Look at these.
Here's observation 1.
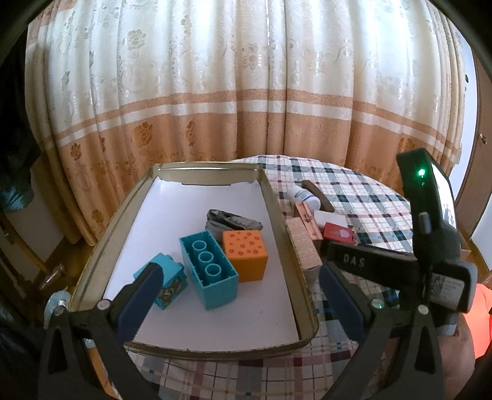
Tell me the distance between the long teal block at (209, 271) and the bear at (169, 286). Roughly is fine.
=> 4cm
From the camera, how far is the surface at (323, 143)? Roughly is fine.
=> 47cm
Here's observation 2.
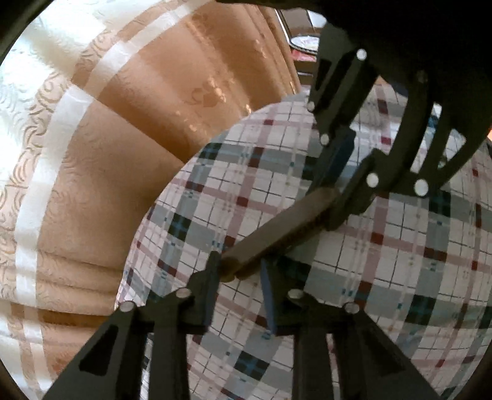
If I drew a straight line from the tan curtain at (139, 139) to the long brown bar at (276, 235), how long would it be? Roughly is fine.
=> 19cm
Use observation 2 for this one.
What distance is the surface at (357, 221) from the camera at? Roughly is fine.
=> 11cm
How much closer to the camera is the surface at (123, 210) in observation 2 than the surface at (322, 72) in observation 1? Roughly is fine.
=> 15cm
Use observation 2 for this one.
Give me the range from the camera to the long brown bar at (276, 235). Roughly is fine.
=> 11cm
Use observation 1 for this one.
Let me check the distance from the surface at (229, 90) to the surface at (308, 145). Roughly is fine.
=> 26cm
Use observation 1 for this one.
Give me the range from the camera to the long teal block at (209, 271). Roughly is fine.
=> 15cm
